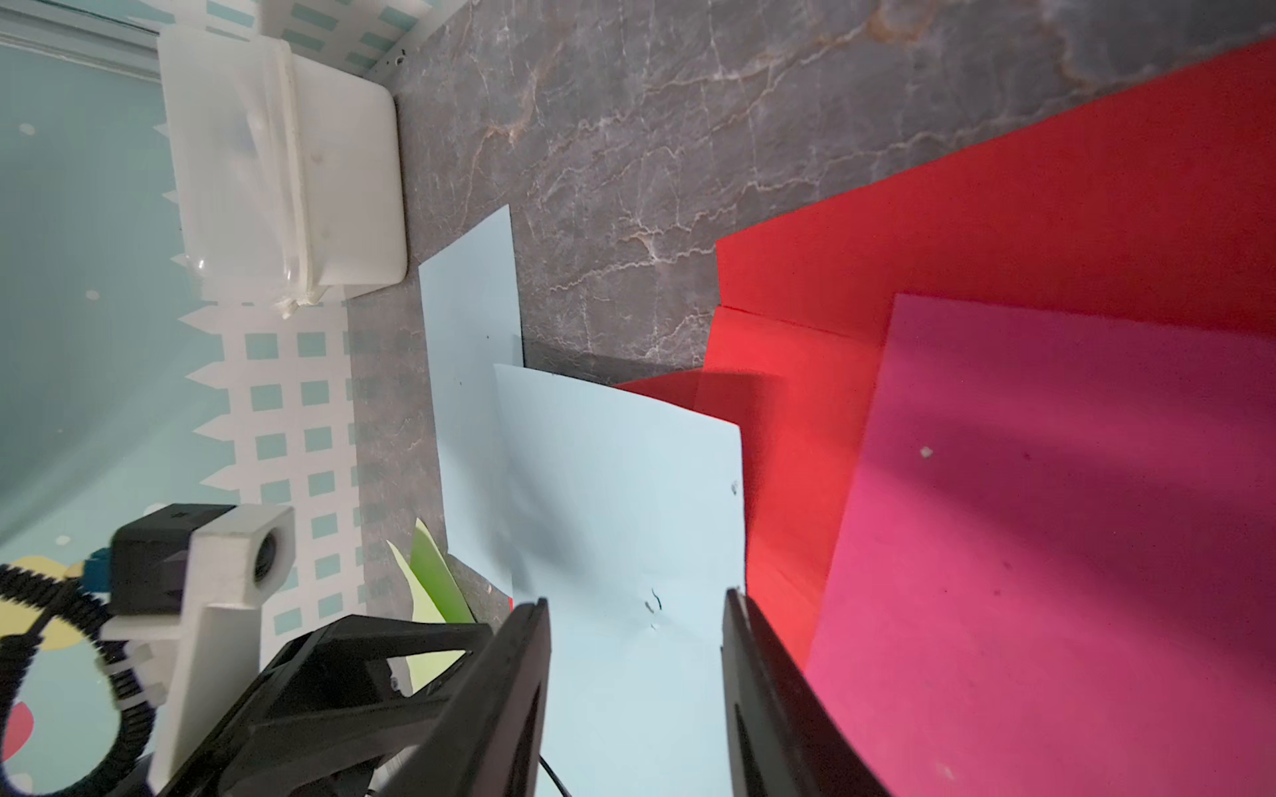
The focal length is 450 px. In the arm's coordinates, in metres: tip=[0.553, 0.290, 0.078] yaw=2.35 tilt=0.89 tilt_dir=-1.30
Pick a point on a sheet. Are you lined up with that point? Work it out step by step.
Sheet: pixel (1043, 649)
Spot straight below the gripper: (774, 554)
Error right in the picture ~ 0.060 m
Error up in the picture ~ 0.001 m
Picture right, in the arm's axes = (cos(yaw), sin(yaw)) = (cos(2.35), sin(2.35)) = (-0.703, 0.711)
Picture up, in the arm's axes = (-sin(yaw), cos(yaw)) = (-0.711, -0.703)
Move = error right * picture right + error up * picture up = 0.060 * (-0.703, 0.711) + 0.001 * (-0.711, -0.703) = (-0.043, 0.042) m
Target = tip + move = (0.553, 0.290) + (-0.043, 0.042) = (0.510, 0.332) m
Distance to move = sqrt((-0.043)**2 + 0.042**2) = 0.060 m
Lined up (within 0.02 m)? 0.060 >= 0.02, so no
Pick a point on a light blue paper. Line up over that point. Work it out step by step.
Light blue paper: pixel (467, 275)
Spot straight below the gripper: (774, 554)
Error right in the picture ~ -0.213 m
Error up in the picture ~ 0.100 m
Picture right, in the arm's axes = (cos(yaw), sin(yaw)) = (cos(2.35), sin(2.35)) = (-0.703, 0.711)
Picture up, in the arm's axes = (-sin(yaw), cos(yaw)) = (-0.711, -0.703)
Move = error right * picture right + error up * picture up = -0.213 * (-0.703, 0.711) + 0.100 * (-0.711, -0.703) = (0.079, -0.222) m
Target = tip + move = (0.553, 0.290) + (0.079, -0.222) = (0.632, 0.068) m
Distance to move = sqrt(0.079**2 + (-0.222)**2) = 0.236 m
Lined up already (within 0.02 m)? 0.236 >= 0.02, so no
